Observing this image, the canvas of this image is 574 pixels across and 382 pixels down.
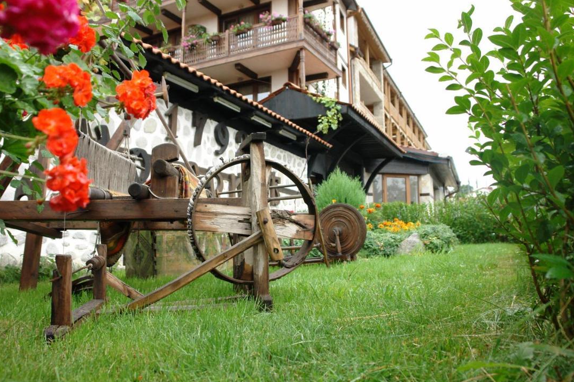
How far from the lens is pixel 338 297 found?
295 centimetres

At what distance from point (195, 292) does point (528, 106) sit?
282 centimetres

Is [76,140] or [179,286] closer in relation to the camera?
[76,140]

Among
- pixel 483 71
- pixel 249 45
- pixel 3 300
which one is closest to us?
pixel 483 71

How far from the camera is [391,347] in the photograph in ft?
5.45

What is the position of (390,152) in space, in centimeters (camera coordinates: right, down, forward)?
(384, -142, 1544)

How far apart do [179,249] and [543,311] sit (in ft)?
13.5

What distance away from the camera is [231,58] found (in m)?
12.9

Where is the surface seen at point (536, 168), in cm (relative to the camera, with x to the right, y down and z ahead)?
(82, -8, 138)

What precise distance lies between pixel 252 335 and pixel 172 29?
615 inches

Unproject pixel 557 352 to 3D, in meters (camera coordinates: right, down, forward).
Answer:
(0.72, 0.43, 1.13)

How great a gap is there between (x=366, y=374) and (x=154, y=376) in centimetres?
76

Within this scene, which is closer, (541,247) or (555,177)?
(555,177)

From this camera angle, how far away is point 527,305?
2.08 meters

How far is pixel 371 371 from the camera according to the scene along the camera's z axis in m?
1.46

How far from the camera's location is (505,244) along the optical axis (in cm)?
975

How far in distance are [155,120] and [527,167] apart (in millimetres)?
6367

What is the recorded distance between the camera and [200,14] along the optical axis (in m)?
14.9

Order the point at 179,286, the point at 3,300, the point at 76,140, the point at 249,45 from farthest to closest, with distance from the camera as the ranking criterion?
the point at 249,45, the point at 3,300, the point at 179,286, the point at 76,140

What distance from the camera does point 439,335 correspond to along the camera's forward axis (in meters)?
1.76

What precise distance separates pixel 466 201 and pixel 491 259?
7585 mm

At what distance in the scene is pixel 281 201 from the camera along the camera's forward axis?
10.1 metres

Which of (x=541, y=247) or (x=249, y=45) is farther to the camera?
(x=249, y=45)
